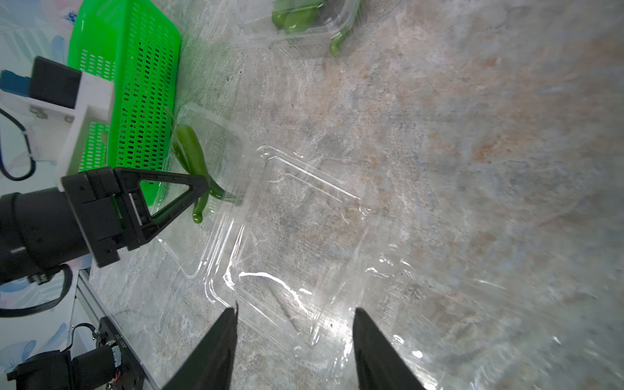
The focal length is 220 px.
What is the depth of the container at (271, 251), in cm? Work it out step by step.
Physical span ≈ 20.9 cm
Opposite edges: (223, 306), (298, 157)
Span in pixels = sqrt((298 - 223)^2 + (306 - 157)^2) = 167 px
Depth = focal length * physical span / span in pixels = 220 * 20.9 / 167 = 27.5 cm
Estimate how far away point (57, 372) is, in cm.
36.5
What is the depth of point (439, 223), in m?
0.174
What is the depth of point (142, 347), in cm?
40.0
